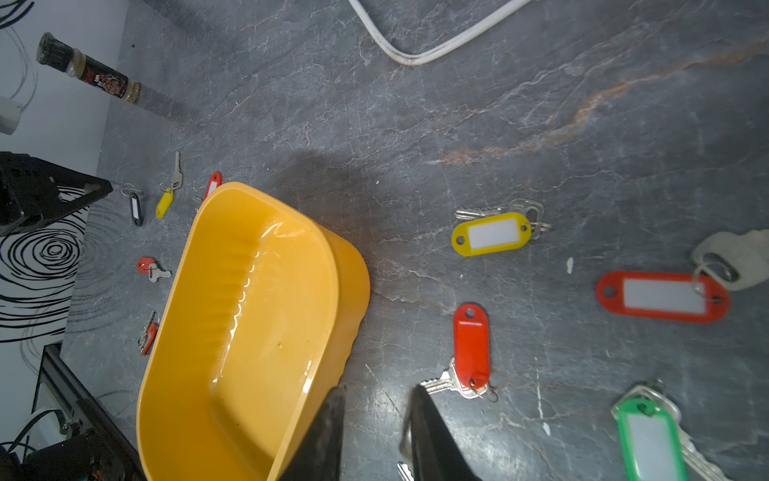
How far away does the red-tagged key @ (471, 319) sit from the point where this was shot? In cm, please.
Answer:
17.9
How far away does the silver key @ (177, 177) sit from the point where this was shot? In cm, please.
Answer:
37.4
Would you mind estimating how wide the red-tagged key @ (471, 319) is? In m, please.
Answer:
0.022
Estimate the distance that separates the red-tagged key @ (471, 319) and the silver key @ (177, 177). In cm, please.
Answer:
41.3
